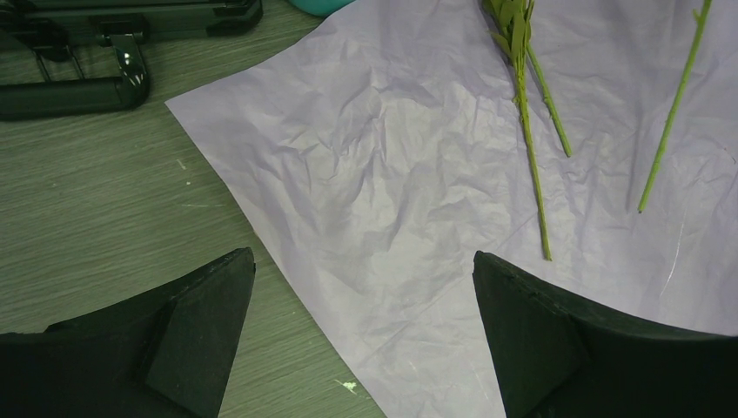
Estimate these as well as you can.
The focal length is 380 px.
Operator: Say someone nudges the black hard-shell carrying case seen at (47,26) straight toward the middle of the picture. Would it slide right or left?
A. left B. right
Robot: B
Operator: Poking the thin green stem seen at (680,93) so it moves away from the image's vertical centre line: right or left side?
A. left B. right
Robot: A
